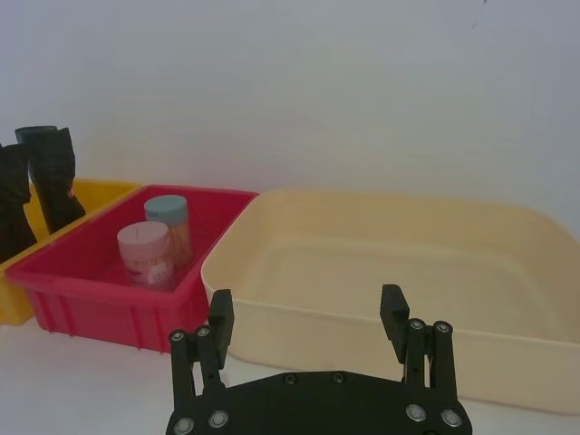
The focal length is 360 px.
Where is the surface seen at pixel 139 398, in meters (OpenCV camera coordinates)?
(-0.122, 0.147, 0.286)

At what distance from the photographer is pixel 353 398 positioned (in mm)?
105

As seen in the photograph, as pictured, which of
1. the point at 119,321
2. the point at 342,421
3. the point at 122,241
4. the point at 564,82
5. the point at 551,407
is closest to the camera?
the point at 342,421

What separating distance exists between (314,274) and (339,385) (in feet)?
1.101

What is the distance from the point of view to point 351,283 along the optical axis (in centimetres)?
42.6

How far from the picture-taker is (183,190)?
0.512 meters

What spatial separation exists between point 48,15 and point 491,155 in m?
0.655

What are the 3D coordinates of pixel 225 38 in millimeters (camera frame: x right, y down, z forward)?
(-87, -239, 476)

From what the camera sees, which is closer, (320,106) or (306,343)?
(306,343)

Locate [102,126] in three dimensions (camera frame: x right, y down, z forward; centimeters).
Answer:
(-30.3, -14.6, 57.4)

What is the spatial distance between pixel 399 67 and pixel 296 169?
0.193m

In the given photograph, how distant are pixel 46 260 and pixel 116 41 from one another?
334mm

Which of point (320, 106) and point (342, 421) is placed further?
point (320, 106)

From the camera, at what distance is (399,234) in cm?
48.8

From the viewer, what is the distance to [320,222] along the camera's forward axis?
0.505 metres

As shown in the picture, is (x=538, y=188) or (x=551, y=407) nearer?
(x=551, y=407)

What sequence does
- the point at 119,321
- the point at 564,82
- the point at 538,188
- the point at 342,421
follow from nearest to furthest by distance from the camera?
the point at 342,421 → the point at 119,321 → the point at 564,82 → the point at 538,188

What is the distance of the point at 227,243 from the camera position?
375mm

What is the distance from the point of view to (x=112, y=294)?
0.296m

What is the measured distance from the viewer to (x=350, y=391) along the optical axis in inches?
4.22

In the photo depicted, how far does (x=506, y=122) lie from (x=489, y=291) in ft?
0.696

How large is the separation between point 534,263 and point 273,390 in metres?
0.432

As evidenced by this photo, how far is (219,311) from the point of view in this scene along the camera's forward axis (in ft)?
0.501
